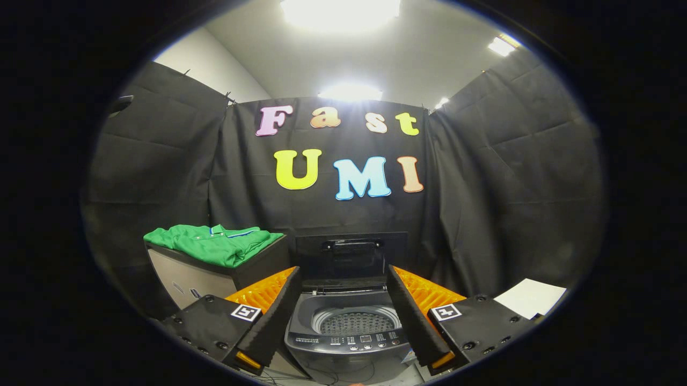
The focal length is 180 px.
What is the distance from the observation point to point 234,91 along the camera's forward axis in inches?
49.59

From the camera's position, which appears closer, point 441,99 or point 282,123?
point 282,123

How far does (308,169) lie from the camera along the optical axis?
1139 mm

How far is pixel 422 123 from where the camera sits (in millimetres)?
1302

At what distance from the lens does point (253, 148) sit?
3.519 feet

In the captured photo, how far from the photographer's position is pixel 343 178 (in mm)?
1129

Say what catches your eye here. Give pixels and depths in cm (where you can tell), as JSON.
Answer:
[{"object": "box", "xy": [214, 273], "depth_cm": 22.9}, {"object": "white sheet", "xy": [529, 297]}, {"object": "folded green shirt", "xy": [214, 244], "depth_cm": 29.8}, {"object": "small grey top-loading washing machine", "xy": [349, 335]}]

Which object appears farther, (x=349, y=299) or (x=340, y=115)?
(x=340, y=115)

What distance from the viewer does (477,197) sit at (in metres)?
0.851

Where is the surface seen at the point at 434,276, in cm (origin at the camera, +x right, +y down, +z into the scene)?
(64.9, 65.6, 109.9)

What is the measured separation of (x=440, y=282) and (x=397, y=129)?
1371 millimetres

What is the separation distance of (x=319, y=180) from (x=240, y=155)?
61.9cm

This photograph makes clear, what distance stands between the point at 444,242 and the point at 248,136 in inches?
64.16

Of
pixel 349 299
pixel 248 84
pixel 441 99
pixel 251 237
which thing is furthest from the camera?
pixel 441 99

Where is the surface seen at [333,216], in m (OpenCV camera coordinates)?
(-0.094, 0.115, 1.089)

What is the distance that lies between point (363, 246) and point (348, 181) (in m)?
0.681

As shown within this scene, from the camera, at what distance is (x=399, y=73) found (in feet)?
6.149

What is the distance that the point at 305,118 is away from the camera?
119.6 cm
